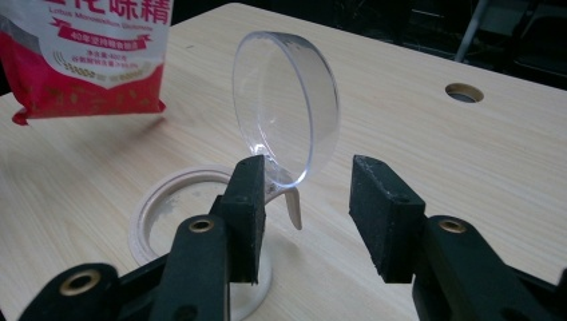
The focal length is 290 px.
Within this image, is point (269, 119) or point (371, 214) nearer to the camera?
point (371, 214)

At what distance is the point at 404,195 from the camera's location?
7.5 centimetres

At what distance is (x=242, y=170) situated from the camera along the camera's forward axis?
0.090 metres

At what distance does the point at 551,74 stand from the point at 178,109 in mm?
1036

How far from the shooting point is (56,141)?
361 mm

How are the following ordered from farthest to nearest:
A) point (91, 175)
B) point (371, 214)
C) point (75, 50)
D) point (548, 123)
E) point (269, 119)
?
point (548, 123) → point (91, 175) → point (75, 50) → point (269, 119) → point (371, 214)

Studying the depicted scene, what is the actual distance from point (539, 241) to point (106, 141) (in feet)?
1.522

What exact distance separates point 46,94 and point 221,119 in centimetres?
17.9

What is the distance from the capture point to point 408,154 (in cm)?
32.6

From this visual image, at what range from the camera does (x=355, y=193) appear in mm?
103

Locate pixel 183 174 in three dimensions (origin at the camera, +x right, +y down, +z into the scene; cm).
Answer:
(-10.6, 1.6, 31.0)

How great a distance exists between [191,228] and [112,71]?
0.939 feet

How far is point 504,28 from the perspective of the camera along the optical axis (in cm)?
131.5

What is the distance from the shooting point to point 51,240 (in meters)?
0.266

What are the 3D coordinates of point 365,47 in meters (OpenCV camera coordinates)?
(0.144, -0.196, 0.506)

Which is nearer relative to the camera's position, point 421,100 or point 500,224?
point 500,224

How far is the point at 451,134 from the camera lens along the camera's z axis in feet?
1.138

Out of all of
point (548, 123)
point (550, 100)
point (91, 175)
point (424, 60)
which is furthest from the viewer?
point (424, 60)

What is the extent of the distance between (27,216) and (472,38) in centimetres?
174.0

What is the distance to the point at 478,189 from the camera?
29.0 centimetres

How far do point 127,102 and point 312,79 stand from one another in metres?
0.281

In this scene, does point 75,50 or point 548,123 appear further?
point 548,123

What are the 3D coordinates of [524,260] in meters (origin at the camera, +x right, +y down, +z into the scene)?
(0.200, 0.083, 0.239)
